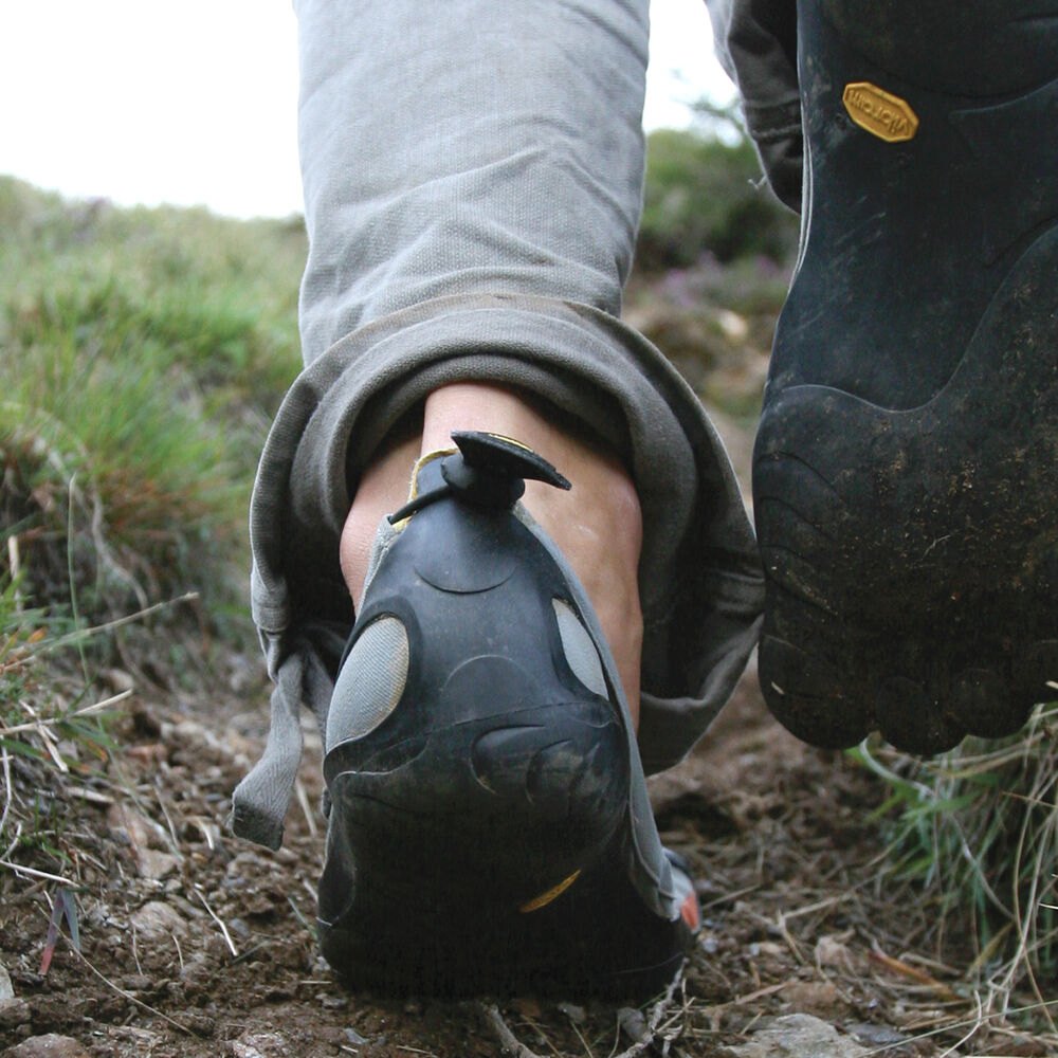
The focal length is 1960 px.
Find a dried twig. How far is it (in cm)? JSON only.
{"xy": [218, 923], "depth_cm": 53.3}
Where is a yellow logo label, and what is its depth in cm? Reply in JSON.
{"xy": [880, 112], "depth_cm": 50.0}
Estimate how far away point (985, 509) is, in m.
0.49
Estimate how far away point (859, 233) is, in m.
0.52
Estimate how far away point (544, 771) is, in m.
0.43
